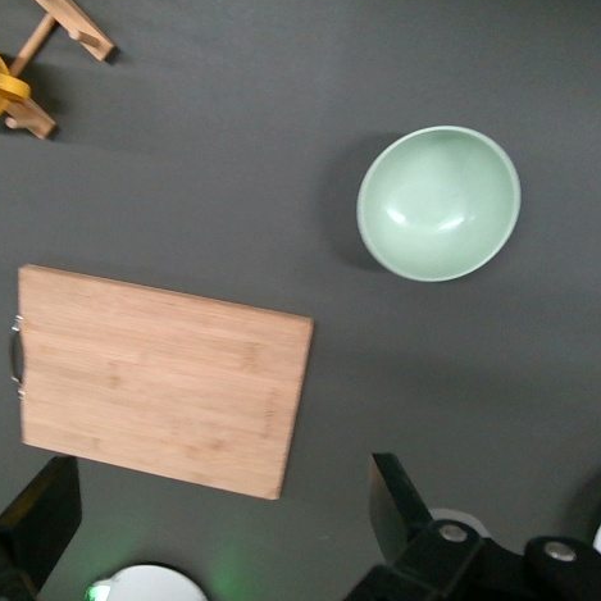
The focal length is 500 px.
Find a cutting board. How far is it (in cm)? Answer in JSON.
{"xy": [149, 379], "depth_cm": 57.4}
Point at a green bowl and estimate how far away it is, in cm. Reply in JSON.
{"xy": [440, 196], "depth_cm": 46.9}
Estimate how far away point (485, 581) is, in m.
0.098
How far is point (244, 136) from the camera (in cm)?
48.6
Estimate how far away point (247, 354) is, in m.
0.545
